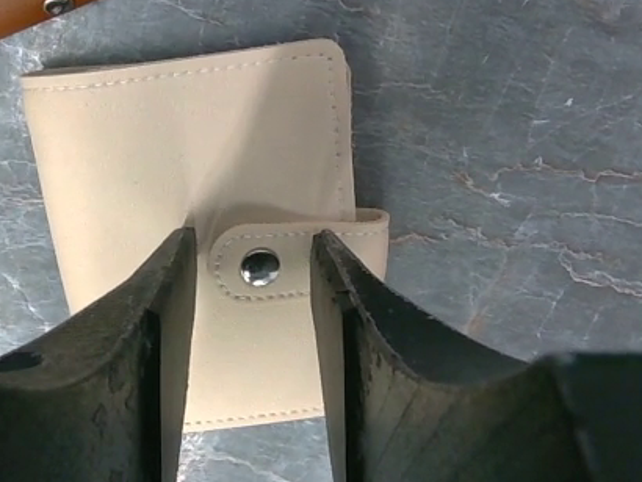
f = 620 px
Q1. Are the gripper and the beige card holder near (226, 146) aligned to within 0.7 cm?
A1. No

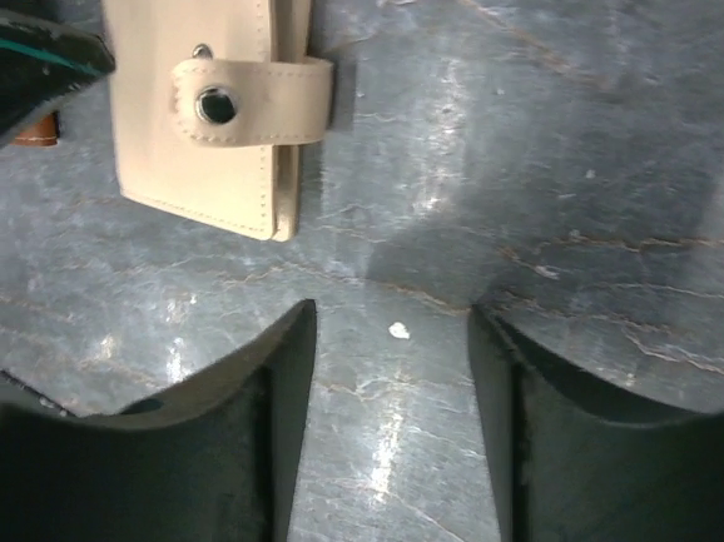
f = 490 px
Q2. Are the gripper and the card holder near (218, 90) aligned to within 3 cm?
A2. No

